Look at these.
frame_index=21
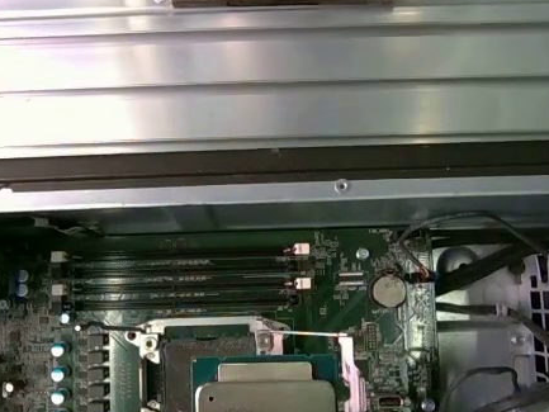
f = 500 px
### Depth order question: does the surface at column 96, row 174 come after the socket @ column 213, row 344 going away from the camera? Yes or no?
no

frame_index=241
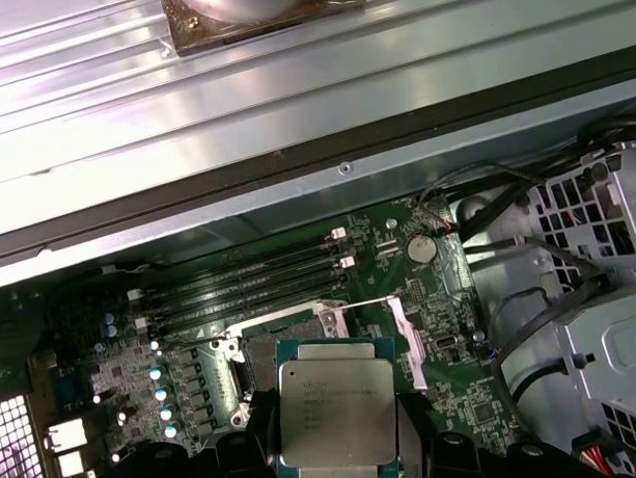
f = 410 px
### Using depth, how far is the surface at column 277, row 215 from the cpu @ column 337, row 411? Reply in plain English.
I get 12.2 cm.

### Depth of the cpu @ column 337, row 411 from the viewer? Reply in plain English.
Roughly 14.6 cm from the viewpoint.

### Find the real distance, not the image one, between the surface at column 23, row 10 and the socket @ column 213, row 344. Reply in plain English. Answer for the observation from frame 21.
I'd say 26.4 cm.

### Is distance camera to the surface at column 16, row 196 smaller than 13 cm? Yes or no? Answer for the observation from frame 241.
no

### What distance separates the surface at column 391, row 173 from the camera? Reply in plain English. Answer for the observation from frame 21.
Maybe 17.5 cm.

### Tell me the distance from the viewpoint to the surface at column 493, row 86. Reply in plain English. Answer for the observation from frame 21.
It's roughly 35.2 cm from the lens.

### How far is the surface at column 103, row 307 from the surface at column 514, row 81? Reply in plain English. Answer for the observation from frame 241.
They're about 29.0 cm apart.

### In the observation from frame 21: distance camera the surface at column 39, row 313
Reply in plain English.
30.1 cm or so.

